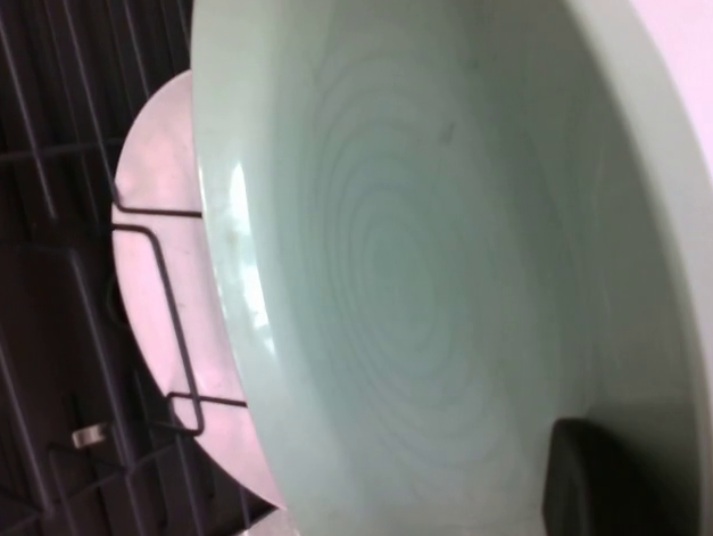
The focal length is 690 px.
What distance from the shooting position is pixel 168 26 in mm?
333

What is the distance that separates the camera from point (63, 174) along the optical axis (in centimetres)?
29.6

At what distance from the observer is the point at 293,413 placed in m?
0.23

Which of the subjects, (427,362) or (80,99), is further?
(80,99)

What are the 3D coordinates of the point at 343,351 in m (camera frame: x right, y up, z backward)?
(-0.004, -0.027, -0.220)

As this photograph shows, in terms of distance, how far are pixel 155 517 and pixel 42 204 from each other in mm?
154

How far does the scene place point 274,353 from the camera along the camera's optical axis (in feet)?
0.76

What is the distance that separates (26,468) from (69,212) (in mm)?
108

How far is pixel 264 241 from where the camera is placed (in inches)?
9.11

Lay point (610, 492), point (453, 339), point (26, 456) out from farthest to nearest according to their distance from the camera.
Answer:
point (26, 456) > point (453, 339) > point (610, 492)

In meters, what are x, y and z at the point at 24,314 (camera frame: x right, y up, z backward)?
(-0.136, -0.019, -0.284)

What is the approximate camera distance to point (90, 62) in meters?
0.30

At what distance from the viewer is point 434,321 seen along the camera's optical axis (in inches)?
7.44

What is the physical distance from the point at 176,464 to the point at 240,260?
0.15 metres

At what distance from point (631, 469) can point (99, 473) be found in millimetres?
268

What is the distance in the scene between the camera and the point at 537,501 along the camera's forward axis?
0.17 m

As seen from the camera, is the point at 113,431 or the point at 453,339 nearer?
the point at 453,339

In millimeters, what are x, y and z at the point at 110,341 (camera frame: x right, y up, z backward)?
(-109, -33, -308)

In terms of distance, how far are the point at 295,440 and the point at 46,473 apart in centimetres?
13.1

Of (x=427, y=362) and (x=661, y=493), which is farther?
(x=427, y=362)

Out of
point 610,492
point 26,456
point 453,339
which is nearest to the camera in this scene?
point 610,492

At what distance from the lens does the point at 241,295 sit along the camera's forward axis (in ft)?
0.76

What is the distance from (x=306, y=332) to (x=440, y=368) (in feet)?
0.18
